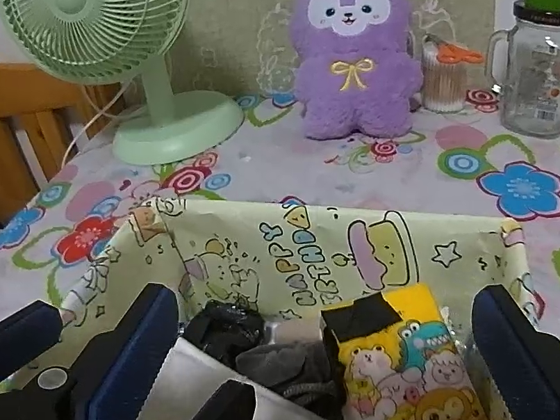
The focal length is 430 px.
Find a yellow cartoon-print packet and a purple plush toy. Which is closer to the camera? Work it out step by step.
Yellow cartoon-print packet: at (408, 377), depth ~ 14.9 cm
Purple plush toy: at (351, 53), depth ~ 42.9 cm
Depths: 14.9 < 42.9
Answer: yellow cartoon-print packet
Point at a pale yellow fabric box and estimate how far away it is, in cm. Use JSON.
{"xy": [327, 238], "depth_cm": 20.3}
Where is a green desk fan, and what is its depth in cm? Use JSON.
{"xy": [105, 12], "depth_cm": 32.8}
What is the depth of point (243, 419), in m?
0.100
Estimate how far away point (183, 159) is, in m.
0.460
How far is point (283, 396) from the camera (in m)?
0.164
